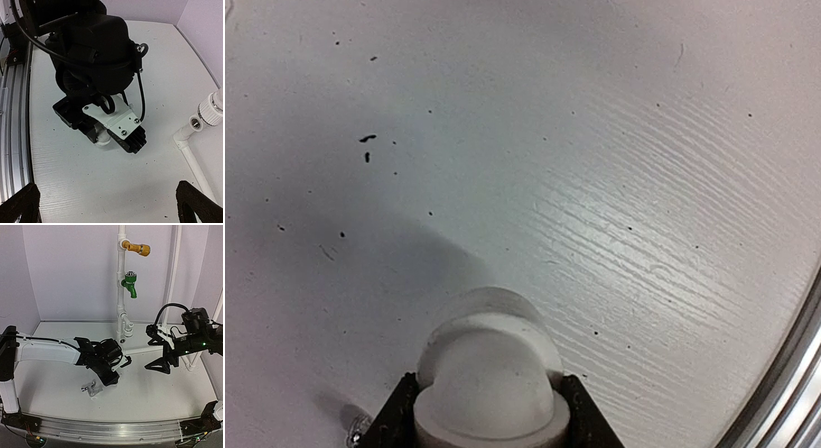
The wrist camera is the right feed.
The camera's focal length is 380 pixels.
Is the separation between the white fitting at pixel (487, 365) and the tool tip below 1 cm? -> no
